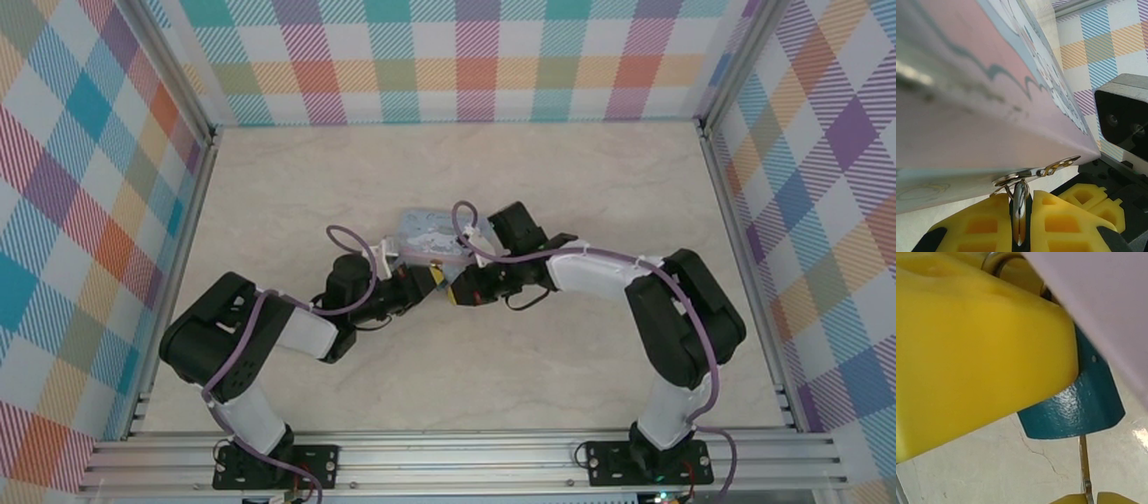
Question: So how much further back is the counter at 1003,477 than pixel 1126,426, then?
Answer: The gap is 0.070 meters.

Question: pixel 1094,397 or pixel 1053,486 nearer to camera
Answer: That would be pixel 1094,397.

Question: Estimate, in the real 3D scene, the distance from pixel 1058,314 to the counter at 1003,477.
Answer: It's about 0.174 meters.

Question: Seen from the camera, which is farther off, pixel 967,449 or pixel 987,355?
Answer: Looks like pixel 967,449.

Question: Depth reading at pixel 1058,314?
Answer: Estimated at 0.071 meters.

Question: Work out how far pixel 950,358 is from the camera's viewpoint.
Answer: Around 0.069 meters.

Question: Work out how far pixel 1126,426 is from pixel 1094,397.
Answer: Roughly 0.089 meters in a straight line.

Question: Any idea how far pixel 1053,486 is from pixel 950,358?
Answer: Somewhere around 0.142 meters.

